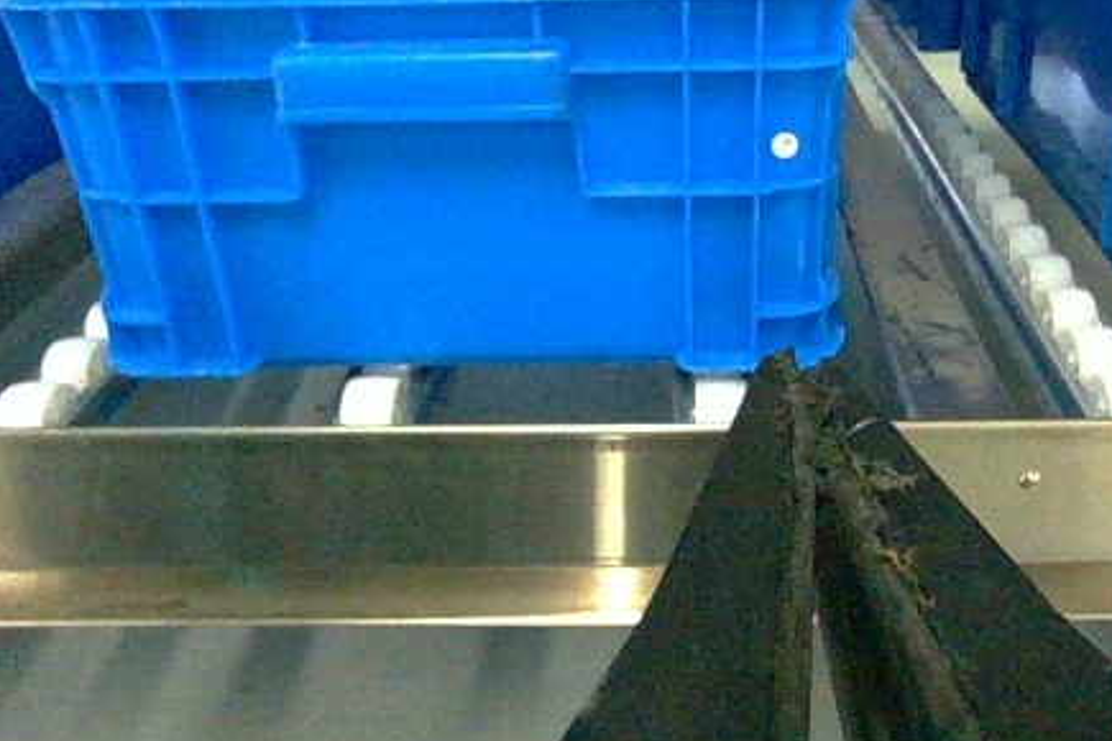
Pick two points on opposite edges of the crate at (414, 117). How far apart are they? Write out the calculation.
Actual size ~ 29.3 cm
Edges: (58, 121), (840, 113)
Size in pixels = sqrt((840 - 58)**2 + (121 - 113)**2) = 782 px
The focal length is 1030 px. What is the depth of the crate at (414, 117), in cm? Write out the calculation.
Distance = focal length * actual size / size in pixels = 1030 * 29.3 / 782 = 38.6 cm
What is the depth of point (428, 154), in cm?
37.4
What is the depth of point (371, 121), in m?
0.362
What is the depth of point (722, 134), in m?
0.372
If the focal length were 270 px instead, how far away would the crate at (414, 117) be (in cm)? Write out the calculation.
Distance = focal length * actual size / size in pixels = 270 * 29.3 / 782 = 10.1 cm
